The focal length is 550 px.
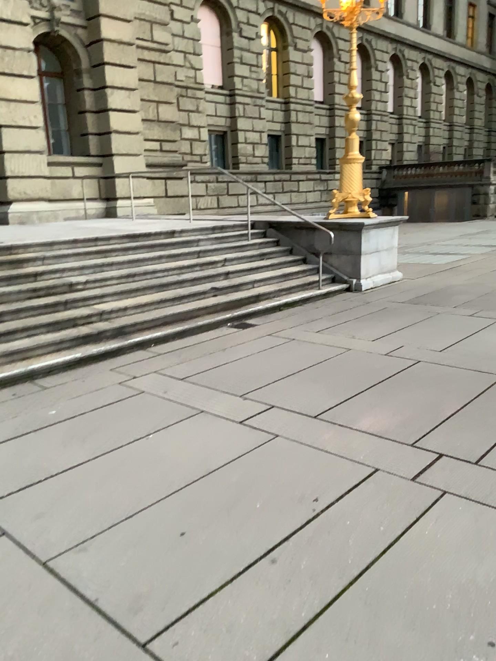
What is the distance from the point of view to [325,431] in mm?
3736

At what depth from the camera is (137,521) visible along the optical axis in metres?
2.75

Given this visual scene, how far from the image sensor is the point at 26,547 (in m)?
2.59

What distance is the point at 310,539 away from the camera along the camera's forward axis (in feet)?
8.38

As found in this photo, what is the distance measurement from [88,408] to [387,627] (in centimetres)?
296

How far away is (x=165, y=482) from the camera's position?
3.13m

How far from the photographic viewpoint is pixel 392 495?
2.88 meters

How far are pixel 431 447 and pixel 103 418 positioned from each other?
7.67 ft

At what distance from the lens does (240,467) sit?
3.27 metres

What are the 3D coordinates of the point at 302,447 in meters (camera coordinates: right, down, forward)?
(0.36, 0.79, 3.52)

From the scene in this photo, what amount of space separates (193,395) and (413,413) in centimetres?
175

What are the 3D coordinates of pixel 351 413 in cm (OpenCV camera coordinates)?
(77, 66, 402)

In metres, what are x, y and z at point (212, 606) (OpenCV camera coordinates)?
(-0.14, 1.12, 2.16)

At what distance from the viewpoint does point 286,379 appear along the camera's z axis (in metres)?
4.81

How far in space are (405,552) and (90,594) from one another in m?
1.36

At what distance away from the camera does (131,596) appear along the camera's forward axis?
2232 mm

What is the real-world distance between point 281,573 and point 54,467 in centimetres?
170

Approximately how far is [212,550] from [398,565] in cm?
82
